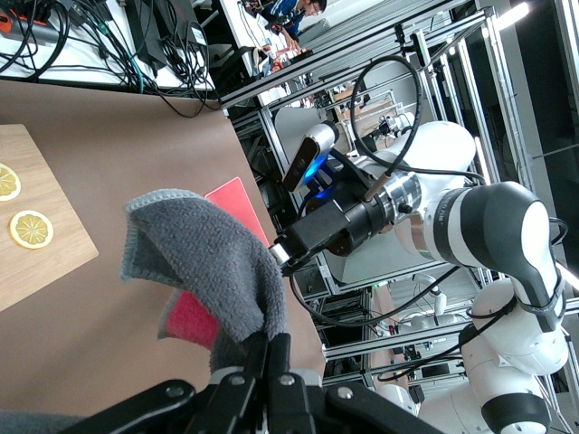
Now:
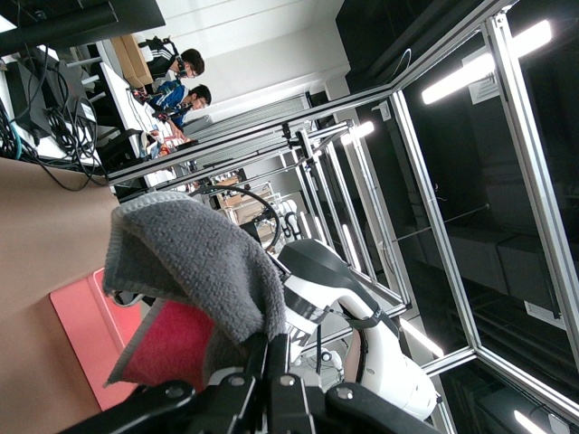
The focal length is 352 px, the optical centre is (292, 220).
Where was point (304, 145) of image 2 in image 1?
[420, 50]
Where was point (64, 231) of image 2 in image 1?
[183, 156]
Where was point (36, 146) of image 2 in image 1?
[155, 78]
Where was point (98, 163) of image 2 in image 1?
[211, 87]
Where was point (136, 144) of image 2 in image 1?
[248, 62]
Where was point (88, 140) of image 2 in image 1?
[200, 66]
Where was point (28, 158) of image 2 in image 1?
[150, 90]
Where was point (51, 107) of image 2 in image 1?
[164, 36]
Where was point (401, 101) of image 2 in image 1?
out of view
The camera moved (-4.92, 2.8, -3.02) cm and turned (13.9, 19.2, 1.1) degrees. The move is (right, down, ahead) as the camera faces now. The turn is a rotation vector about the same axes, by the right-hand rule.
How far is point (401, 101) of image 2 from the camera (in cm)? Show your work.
Match in image 1: out of view, so can't triangulate
Depth ≈ 137.8 cm
